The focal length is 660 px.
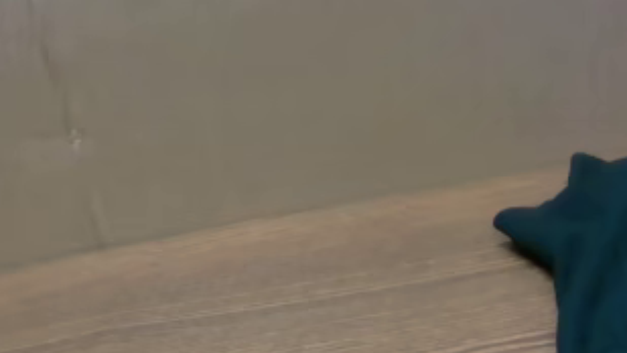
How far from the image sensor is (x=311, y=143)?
0.618 meters

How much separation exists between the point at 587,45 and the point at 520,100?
7.1 cm

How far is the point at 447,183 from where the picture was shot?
2.141ft

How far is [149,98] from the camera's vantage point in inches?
22.81

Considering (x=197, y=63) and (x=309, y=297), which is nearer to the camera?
(x=309, y=297)

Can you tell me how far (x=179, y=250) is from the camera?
0.598 m

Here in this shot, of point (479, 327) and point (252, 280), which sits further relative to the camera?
point (252, 280)

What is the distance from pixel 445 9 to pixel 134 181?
0.313 meters

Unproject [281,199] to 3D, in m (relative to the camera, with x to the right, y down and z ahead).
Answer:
(-0.032, 0.023, 0.633)

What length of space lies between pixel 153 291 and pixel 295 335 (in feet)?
0.488

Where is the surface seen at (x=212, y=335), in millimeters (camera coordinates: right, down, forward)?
(-73, 114, 460)

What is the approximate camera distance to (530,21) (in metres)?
0.611

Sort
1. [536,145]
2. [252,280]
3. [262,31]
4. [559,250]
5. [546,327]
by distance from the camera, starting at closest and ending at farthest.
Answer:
[546,327] → [559,250] → [252,280] → [262,31] → [536,145]

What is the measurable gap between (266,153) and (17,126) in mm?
225

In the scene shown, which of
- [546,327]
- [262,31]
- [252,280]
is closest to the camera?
[546,327]

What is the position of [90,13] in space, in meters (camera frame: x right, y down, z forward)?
(-0.187, -0.136, 0.548)

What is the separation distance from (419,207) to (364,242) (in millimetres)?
78

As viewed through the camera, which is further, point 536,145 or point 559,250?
point 536,145

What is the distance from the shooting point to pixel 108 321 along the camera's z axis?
0.495m

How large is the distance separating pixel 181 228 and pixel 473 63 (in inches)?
12.05

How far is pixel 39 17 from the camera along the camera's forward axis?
542 mm

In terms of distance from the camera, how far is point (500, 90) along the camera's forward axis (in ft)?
2.063

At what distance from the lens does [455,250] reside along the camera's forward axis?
53.2cm
